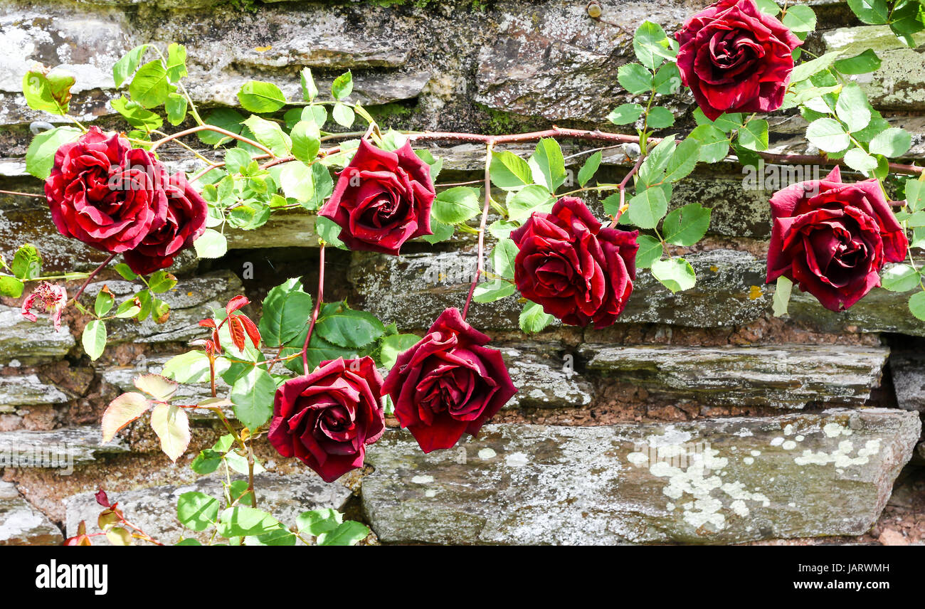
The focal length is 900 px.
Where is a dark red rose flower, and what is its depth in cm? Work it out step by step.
Location: (832, 239)
Opposite edges: (771, 233), (906, 242)
Apparent size = √((906 - 771)² + (242 - 233)²) = 135 px
Real size ≈ 8.5 cm
Distance = focal length × real size / apparent size = 900 × 8.5 / 135 = 56.7 cm
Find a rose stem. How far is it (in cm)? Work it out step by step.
Location: (483, 223)
Opposite edges: (464, 317), (492, 140)
Apparent size = √((492 - 464)² + (317 - 140)²) = 179 px
Real size ≈ 12.1 cm
Distance = focal length × real size / apparent size = 900 × 12.1 / 179 = 60.8 cm
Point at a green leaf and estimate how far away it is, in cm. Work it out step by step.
Location: (284, 313)
Opposite edges: (269, 346), (299, 277)
Apparent size = √((299 - 269)² + (346 - 277)²) = 75 px
Real size ≈ 5.5 cm
Distance = focal length × real size / apparent size = 900 × 5.5 / 75 = 66.0 cm
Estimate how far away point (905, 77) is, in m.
0.740
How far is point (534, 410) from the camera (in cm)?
80.0
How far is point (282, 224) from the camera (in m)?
0.769
